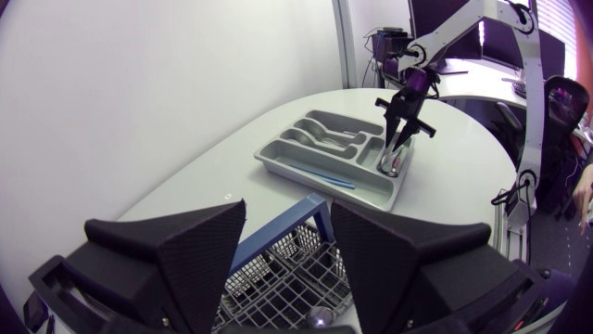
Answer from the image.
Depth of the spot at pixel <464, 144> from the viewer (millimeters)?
477mm

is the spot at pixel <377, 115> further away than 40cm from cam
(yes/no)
yes

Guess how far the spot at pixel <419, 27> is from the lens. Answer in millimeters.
838mm

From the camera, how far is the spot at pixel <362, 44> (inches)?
55.4in

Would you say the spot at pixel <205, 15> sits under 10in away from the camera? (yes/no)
no

